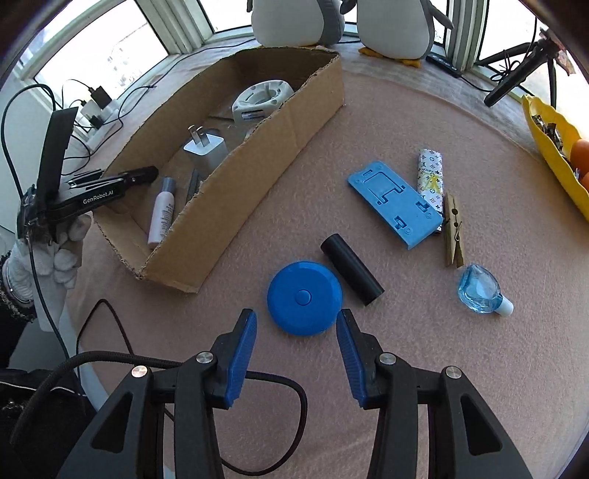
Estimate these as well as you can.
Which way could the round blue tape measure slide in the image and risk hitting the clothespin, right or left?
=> right
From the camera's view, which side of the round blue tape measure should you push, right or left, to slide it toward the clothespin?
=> left
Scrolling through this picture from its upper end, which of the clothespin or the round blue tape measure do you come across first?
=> the clothespin
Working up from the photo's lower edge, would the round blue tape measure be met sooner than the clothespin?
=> yes
